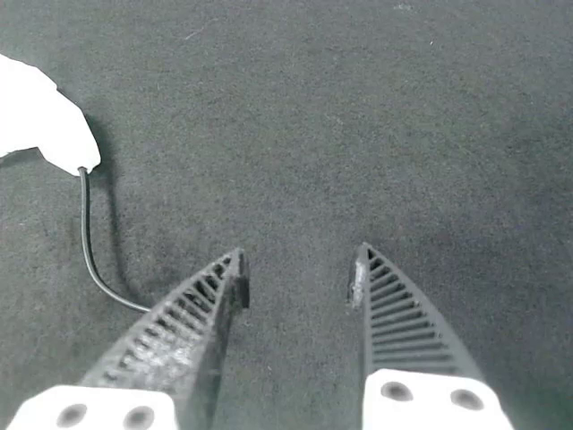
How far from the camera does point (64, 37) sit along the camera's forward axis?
1.001ft

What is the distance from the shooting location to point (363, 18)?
0.266m

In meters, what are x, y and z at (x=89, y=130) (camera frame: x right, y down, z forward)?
(-0.116, -0.048, 0.246)

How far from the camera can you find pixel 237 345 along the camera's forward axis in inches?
7.53

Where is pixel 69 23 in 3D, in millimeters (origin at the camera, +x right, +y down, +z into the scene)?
(-162, -141, 311)

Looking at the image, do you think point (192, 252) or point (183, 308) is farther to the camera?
point (192, 252)

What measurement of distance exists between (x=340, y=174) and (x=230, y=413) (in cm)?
12.9

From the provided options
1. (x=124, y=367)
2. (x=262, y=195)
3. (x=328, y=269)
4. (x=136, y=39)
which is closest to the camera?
(x=124, y=367)

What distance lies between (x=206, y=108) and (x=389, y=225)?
133 millimetres

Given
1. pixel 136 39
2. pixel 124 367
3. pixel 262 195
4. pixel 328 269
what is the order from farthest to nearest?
pixel 136 39, pixel 262 195, pixel 328 269, pixel 124 367

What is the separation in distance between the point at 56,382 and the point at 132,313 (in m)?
0.047

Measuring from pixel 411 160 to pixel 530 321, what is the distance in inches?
3.67

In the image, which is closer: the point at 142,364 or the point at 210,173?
the point at 142,364

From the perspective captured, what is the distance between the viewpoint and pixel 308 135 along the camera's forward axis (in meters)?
0.235

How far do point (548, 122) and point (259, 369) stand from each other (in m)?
0.194

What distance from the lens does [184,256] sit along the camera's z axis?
0.704 ft

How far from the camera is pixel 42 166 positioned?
0.255 m

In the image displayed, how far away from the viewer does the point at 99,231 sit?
0.229 metres

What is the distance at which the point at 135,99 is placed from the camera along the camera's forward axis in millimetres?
266

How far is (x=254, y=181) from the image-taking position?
0.746ft

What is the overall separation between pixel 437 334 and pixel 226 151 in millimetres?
172

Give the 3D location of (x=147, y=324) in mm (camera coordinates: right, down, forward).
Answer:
(-31, 27, 95)
